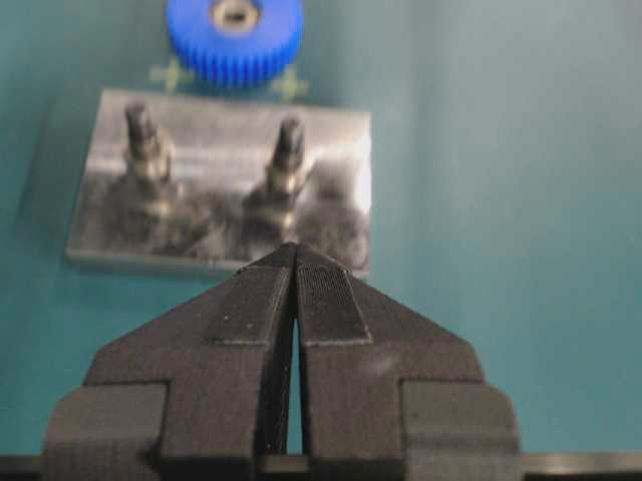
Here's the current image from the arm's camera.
length estimate for the plate: 15 centimetres
